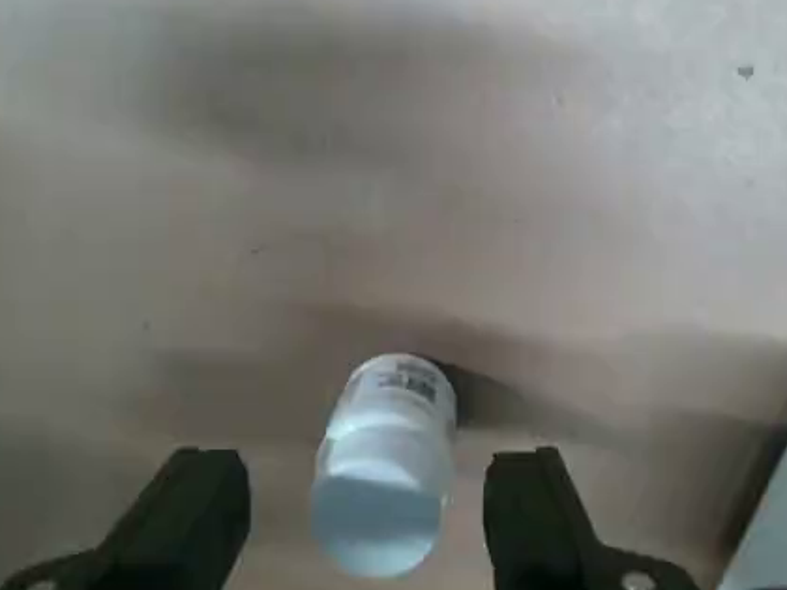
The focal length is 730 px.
1. How wide must the gripper open to fit around the medicine bottle, in millimeters?
30 mm
2. Work out how far the medicine bottle is from the camera's viewpoint. I need it in millimeters.
153 mm
